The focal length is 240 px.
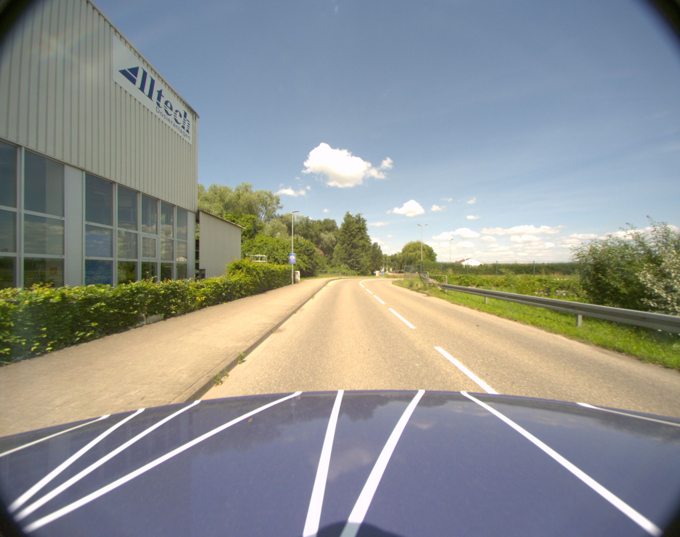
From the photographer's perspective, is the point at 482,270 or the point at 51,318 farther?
the point at 482,270

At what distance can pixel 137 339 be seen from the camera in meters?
5.00

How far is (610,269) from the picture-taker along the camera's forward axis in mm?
6432

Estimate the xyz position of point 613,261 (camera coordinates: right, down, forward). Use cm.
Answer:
(734, -26, 644)

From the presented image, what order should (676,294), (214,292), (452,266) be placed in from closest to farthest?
(676,294)
(214,292)
(452,266)

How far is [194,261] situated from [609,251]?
1597 cm

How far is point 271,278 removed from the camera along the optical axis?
50.6ft

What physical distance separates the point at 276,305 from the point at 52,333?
20.8ft

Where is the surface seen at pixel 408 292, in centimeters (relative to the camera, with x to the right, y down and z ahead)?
(490, 155, 1755)

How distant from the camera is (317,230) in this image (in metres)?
69.1

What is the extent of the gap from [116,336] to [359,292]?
13.3 meters

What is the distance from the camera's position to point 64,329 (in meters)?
4.02

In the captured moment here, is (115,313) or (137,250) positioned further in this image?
(137,250)

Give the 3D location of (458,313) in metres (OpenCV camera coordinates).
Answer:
(4.58, 1.64, 9.28)

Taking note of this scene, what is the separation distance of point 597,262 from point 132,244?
17.0 m

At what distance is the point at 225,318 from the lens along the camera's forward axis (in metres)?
7.31

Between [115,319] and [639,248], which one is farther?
[639,248]

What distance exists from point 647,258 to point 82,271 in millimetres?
14953

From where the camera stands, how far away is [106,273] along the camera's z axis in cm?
773

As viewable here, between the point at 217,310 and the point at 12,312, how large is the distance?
15.7 ft

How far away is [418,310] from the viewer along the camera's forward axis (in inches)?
378

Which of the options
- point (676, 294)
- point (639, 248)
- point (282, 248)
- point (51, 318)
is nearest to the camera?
point (51, 318)

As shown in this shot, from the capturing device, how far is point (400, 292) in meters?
17.5
